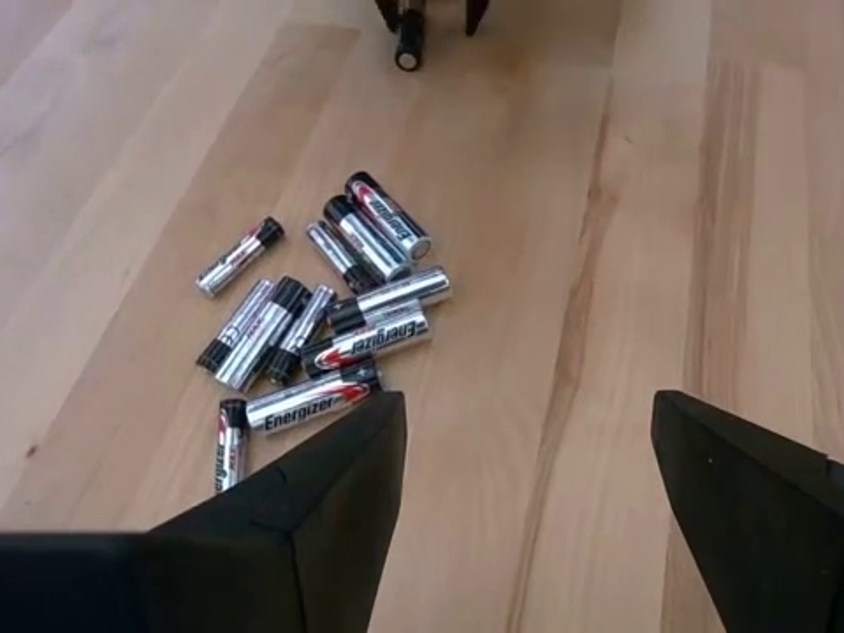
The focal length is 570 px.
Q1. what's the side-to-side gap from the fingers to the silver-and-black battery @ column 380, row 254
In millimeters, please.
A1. Left 51 millimeters.

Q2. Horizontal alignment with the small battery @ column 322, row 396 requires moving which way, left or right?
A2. Left.

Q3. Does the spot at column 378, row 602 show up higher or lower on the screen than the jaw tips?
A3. Lower.

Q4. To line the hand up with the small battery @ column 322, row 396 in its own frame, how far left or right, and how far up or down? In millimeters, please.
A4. Left 68 millimeters / down 42 millimeters.

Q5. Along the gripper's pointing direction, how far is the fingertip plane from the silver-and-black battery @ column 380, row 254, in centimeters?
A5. 13.5 centimeters.

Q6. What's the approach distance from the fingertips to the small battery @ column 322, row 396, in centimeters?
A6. 9.3 centimeters.

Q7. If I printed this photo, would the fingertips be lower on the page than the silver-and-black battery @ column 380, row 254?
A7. Yes.

